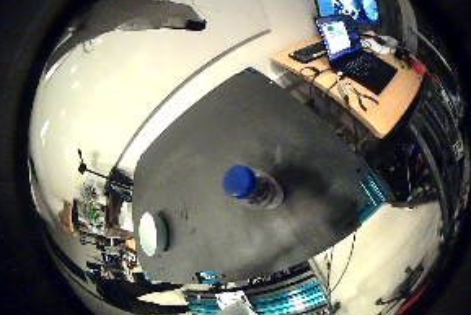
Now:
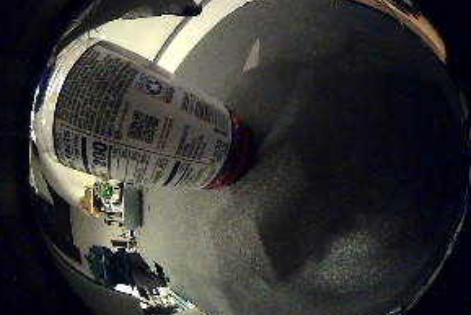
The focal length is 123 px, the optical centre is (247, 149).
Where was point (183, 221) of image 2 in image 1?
[251, 226]
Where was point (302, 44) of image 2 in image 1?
[298, 156]
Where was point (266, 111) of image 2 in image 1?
[287, 183]
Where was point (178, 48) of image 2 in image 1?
[189, 94]
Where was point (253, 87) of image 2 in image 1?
[281, 172]
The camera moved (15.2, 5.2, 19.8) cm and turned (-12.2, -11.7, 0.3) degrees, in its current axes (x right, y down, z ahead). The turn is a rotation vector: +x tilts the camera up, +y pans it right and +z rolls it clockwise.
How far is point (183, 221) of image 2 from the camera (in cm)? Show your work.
In image 1: (251, 226)
Lens distortion: too large to triangulate
Estimated depth ~ 12.4 cm
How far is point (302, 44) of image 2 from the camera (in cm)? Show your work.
In image 1: (298, 156)
Lens distortion: too large to triangulate
Estimated depth ~ 8.7 cm
